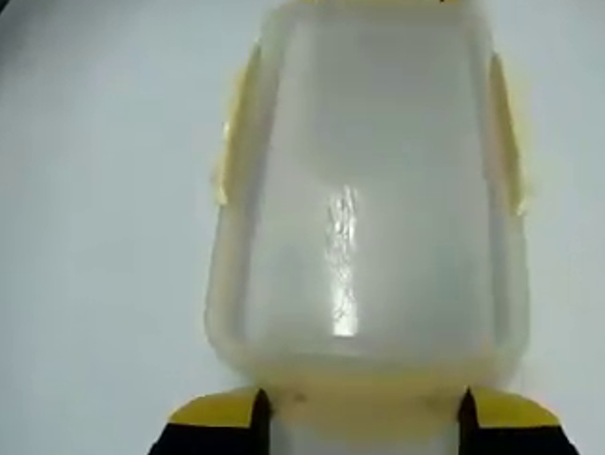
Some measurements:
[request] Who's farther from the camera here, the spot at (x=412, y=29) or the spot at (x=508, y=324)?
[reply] The spot at (x=412, y=29).
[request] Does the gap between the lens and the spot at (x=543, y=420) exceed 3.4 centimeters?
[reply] Yes.
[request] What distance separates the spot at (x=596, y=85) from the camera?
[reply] Roughly 15.3 centimeters.
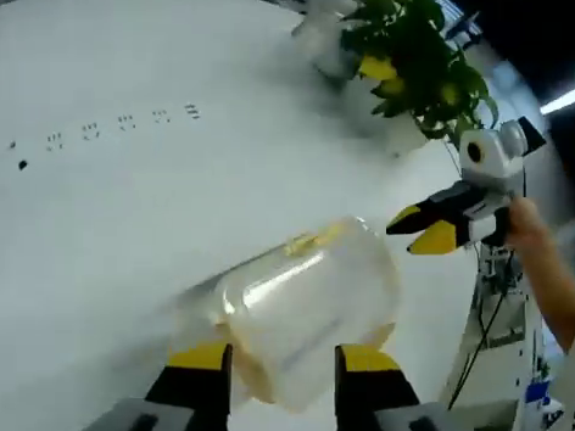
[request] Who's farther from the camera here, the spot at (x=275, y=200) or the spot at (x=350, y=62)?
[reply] The spot at (x=350, y=62).
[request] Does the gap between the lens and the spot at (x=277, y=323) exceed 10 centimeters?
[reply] Yes.
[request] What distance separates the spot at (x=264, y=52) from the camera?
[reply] Roughly 45.1 centimeters.
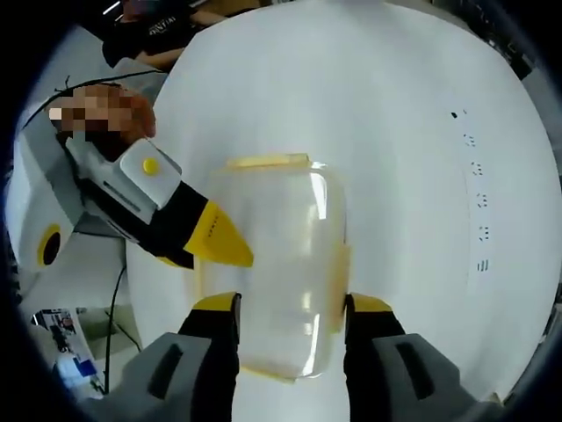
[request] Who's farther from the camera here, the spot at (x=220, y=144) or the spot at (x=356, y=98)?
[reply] The spot at (x=220, y=144).
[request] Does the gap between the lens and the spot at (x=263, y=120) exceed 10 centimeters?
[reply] Yes.
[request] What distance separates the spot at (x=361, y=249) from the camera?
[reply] Roughly 17.7 centimeters.
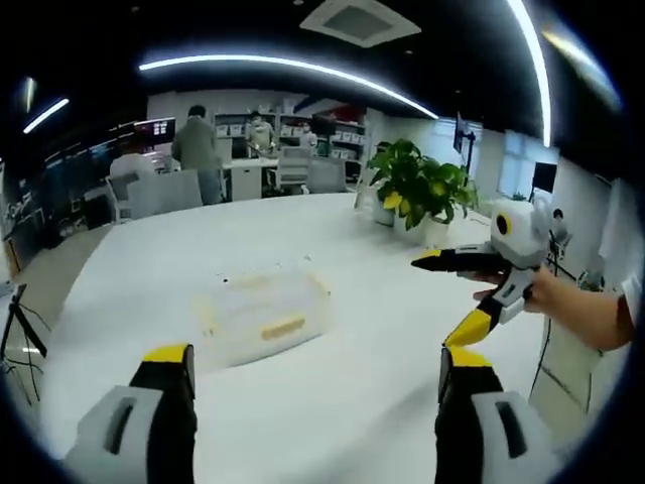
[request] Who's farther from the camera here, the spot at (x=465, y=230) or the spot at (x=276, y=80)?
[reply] The spot at (x=276, y=80).
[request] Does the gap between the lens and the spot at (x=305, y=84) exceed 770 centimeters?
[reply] No.
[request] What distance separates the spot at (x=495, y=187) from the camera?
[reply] Roughly 346.3 centimeters.
